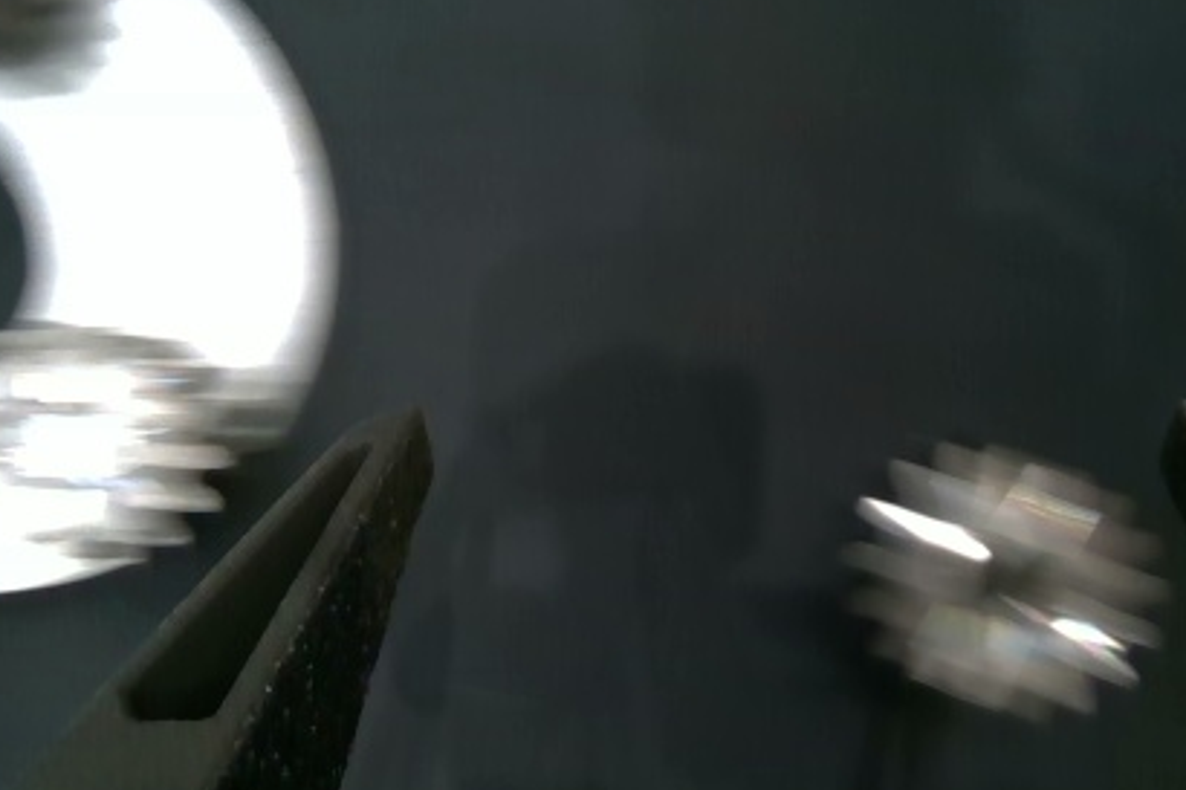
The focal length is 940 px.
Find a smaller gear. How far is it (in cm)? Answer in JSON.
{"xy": [96, 418], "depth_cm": 18.1}
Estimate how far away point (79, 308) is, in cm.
18.2
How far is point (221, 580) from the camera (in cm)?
9.0
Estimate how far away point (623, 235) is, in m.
0.193
